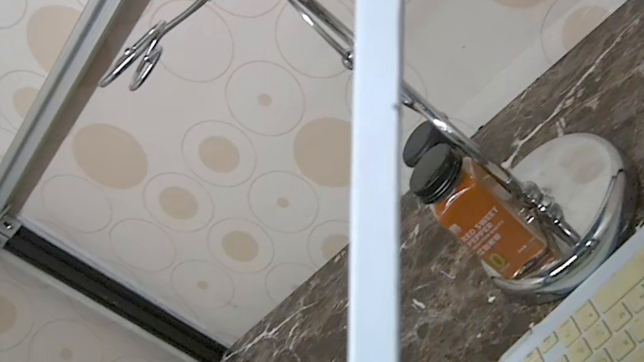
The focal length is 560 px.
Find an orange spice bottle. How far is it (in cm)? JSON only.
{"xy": [459, 192], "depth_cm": 40.1}
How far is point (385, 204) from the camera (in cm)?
7.8
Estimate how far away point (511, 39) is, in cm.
66.1
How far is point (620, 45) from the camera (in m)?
0.544
